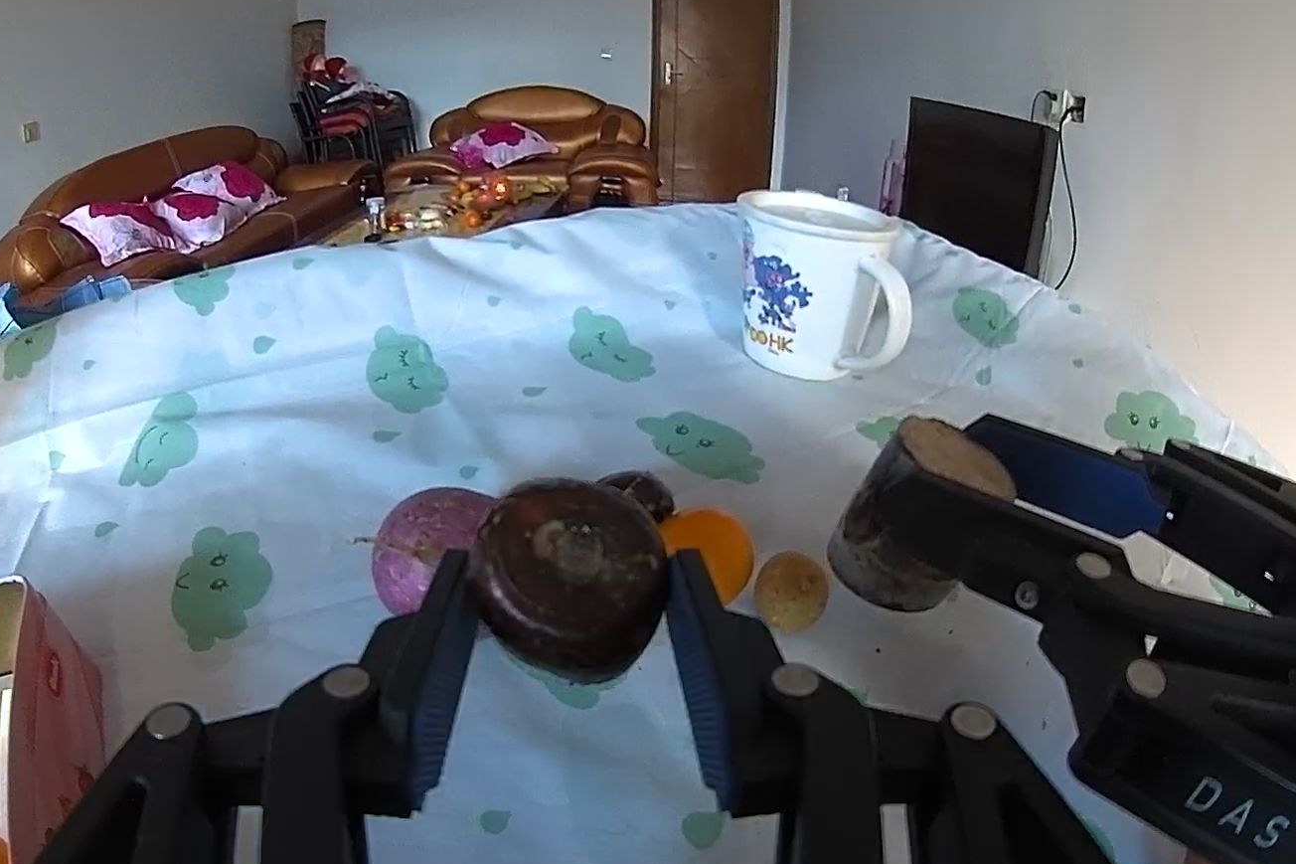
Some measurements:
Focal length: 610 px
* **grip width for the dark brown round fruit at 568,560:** 4 centimeters
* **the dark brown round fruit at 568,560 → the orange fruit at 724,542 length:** 10 centimeters
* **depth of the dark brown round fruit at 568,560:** 11 centimeters
